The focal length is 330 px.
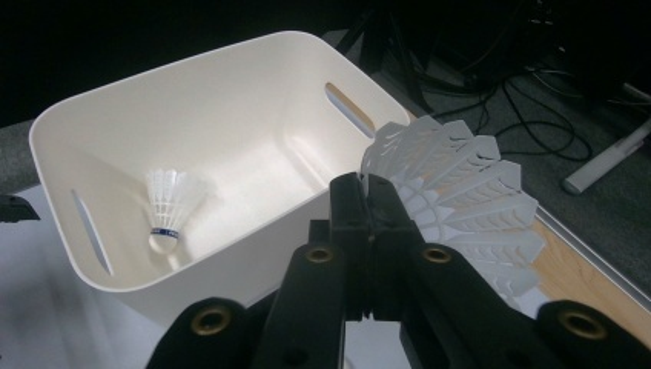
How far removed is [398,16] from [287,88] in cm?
122.3

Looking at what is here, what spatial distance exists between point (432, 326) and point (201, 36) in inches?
55.51

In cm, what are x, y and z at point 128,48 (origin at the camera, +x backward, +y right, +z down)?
(-112.3, -66.6, -46.4)

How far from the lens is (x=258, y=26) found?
1.358m

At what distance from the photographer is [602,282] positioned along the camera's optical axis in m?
0.388

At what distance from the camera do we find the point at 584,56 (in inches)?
58.69

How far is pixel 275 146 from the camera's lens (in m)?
0.431

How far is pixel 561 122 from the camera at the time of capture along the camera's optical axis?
149.9cm

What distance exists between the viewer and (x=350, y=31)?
1422 millimetres

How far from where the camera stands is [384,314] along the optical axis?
81 millimetres

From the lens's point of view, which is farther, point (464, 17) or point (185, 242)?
point (464, 17)

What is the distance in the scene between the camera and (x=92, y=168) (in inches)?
11.62

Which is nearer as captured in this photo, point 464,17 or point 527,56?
point 464,17

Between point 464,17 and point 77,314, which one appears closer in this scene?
point 77,314

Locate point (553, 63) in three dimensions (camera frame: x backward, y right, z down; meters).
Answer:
(-1.773, 1.230, -0.649)

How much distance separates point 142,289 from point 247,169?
241 mm

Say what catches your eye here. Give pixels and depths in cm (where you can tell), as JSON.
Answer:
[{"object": "bin", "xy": [231, 99], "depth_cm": 35.5}, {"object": "white feathered shuttlecock", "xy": [461, 203]}]

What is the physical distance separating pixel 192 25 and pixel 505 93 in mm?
1413
